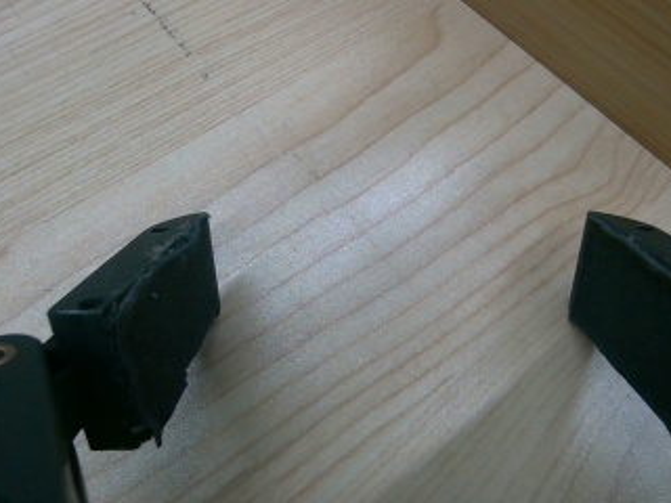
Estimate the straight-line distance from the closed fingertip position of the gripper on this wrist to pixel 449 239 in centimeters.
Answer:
1.2

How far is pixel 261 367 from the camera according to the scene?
96mm

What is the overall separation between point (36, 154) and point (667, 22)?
152 mm

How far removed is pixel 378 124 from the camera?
12.0cm

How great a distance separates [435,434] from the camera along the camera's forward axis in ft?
0.290

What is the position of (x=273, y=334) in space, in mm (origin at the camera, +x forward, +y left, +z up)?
(98, 13, -18)

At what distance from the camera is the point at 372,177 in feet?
0.373

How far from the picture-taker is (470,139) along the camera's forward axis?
4.61 inches

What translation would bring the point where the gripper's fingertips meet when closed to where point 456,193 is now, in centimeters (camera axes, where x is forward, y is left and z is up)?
(0.0, -1.3, 1.6)

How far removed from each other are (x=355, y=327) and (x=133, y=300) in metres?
0.048

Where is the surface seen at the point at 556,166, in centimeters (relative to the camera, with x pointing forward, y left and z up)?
(11.2, -5.7, 2.2)

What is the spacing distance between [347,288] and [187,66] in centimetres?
8.1

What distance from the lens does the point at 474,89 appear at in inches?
4.89

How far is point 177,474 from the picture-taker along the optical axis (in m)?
0.088

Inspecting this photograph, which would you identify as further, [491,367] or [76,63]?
[76,63]

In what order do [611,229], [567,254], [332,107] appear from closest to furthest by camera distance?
1. [611,229]
2. [567,254]
3. [332,107]

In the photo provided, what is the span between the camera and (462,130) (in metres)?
0.118

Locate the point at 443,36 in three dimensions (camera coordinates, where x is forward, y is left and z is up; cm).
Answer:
(13.3, -3.2, 6.4)

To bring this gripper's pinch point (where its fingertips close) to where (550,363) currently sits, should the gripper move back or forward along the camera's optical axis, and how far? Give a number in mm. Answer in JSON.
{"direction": "back", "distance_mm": 18}

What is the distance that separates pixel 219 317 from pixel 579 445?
3.08 inches

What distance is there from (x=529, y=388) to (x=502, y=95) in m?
0.079

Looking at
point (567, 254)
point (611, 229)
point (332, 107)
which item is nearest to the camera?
point (611, 229)

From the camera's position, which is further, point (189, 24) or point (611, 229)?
point (189, 24)

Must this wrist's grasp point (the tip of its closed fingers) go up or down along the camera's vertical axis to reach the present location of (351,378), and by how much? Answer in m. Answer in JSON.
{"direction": "down", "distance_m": 0.024}

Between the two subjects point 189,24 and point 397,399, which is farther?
point 189,24

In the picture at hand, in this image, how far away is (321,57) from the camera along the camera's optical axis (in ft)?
0.431

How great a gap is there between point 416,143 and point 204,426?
0.082 metres
